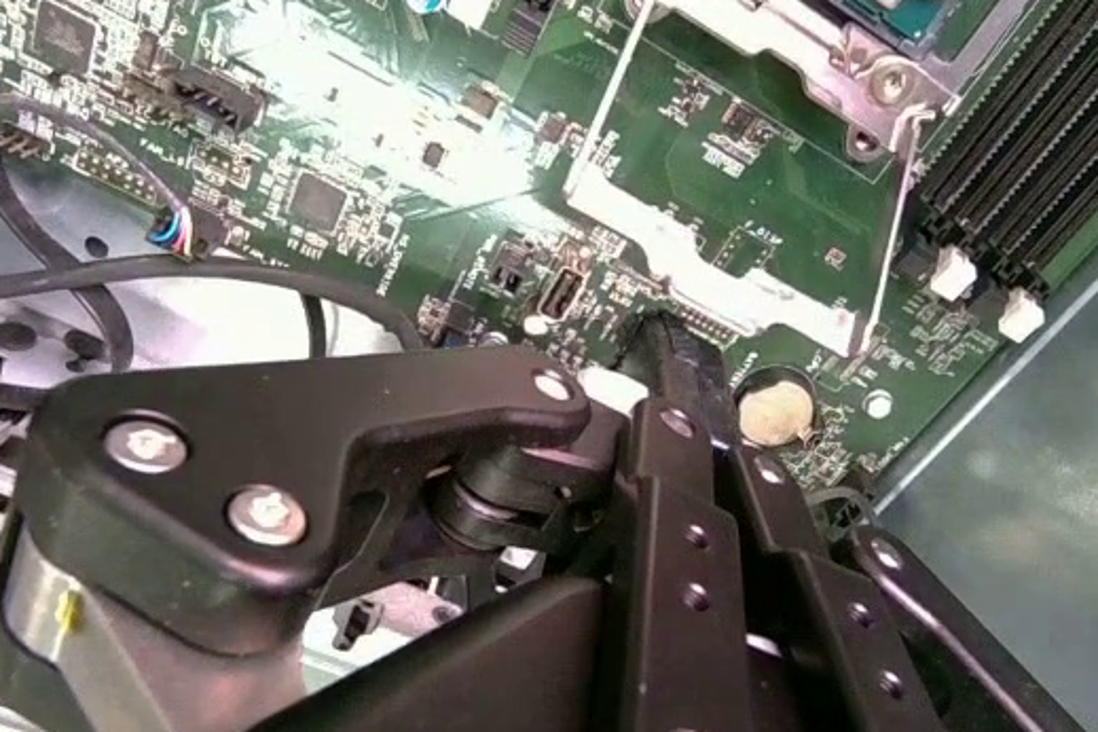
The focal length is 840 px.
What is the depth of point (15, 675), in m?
0.08
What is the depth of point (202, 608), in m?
0.07
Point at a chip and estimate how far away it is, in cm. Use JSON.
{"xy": [62, 39], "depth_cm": 17.5}
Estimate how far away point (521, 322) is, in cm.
21.0
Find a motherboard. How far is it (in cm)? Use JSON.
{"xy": [817, 147], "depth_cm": 18.6}
